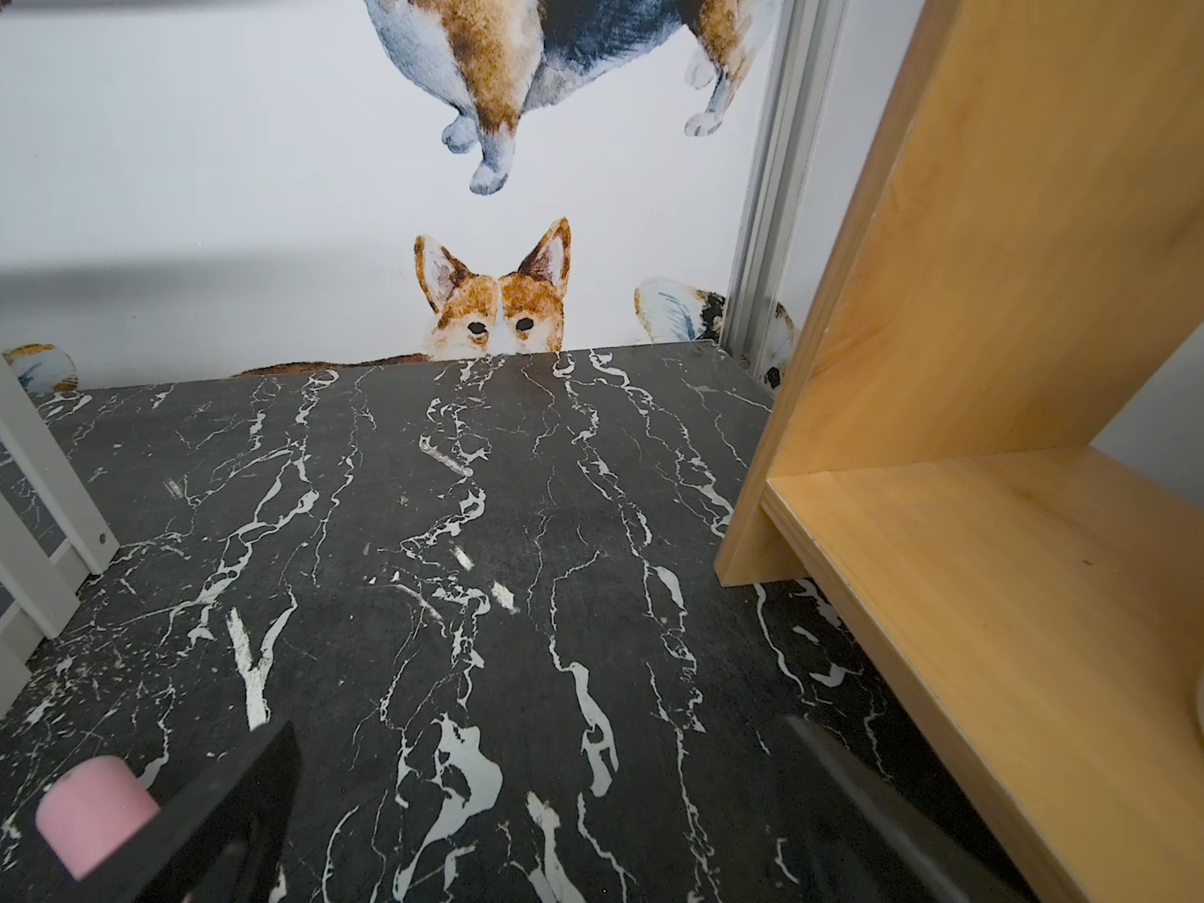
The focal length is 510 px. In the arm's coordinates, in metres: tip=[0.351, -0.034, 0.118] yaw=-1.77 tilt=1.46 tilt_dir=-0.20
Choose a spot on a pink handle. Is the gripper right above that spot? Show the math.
Pink handle: pixel (94, 807)
Going straight down, the gripper lands: below the image
Gap right in the image ≈ -0.153 m
Gap up in the image ≈ 0.028 m
Image right, in the arm's axes = (cos(yaw), sin(yaw)) = (cos(-1.77), sin(-1.77)) = (-0.198, -0.980)
Image up, in the arm's axes = (-sin(yaw), cos(yaw)) = (0.980, -0.198)
Move = gap right × image right + gap up × image up = -0.153 × (-0.198, -0.980) + 0.028 × (0.980, -0.198) = (0.058, 0.144) m
Target = tip + move = (0.351, -0.034) + (0.058, 0.144) = (0.409, 0.110) m
Distance to move = √(0.058² + 0.144²) = 0.155 m
Lined up (within 0.02 m)? 0.155 ≥ 0.02, so no
